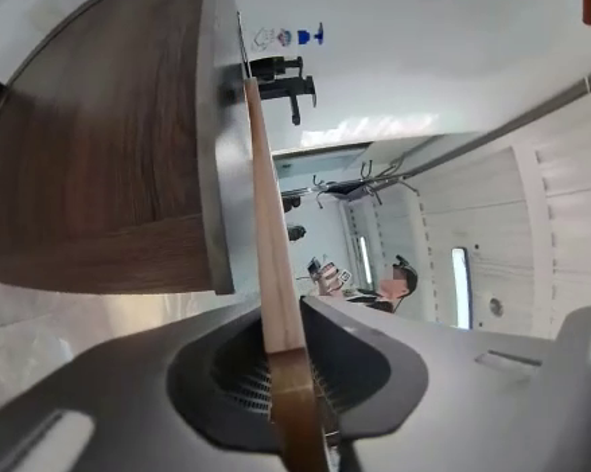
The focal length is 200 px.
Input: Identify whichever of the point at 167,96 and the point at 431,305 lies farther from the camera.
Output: the point at 431,305
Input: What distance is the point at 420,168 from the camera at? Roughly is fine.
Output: about 95 inches
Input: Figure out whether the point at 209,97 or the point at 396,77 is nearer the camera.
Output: the point at 209,97
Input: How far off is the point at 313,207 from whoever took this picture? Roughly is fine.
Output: about 196 inches
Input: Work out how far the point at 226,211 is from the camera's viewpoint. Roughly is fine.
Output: about 5 inches
